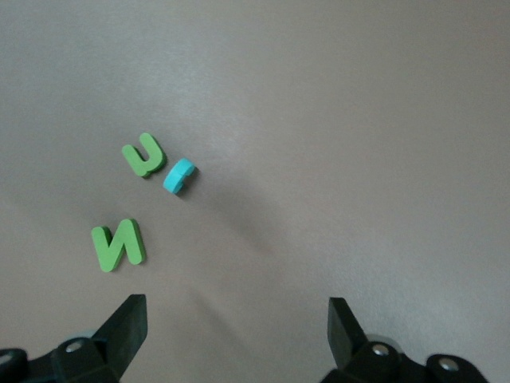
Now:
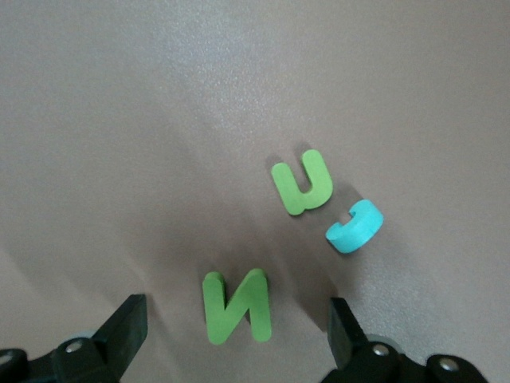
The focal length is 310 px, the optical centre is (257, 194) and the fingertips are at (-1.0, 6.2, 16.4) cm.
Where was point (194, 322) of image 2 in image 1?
[89, 257]
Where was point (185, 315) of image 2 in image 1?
[82, 253]
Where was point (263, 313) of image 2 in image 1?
[134, 245]
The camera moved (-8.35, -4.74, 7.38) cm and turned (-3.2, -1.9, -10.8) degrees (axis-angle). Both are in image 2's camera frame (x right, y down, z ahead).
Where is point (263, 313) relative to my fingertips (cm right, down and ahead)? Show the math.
In image 1: (134, 245)
Lens distortion: small
Without the rotation = (134, 245) rotated by (3.2, 1.9, 10.8) degrees = (141, 204)
Disparity in x = 141 - 263 = -122 px
Pixels from centre = 141 - 257 = -116 px
Depth = (focal length · move right - pixels from centre · move ahead) / disparity = (310 · (-8.35) - (-116) · 7.38) / (-122) = (-2588.5 - (-856.08)) / (-122) = -1732.42 / (-122) = 14.2 cm
Right of the camera = (x - centre x) · depth / focal length = (263 - 257) · 14.2 / 310 = 0.3 cm
Down from the camera = (y - centre y) · depth / focal length = (313 - 194) · 14.2 / 310 = 5.5 cm
From the fingertips = (right, down, depth) - fingertips = (0.3, 5.5, 14.2) - (-1.0, 6.2, 16.4) = (1.3, -0.7, -2.2) cm
If I closed now, would that point be between the fingertips? yes
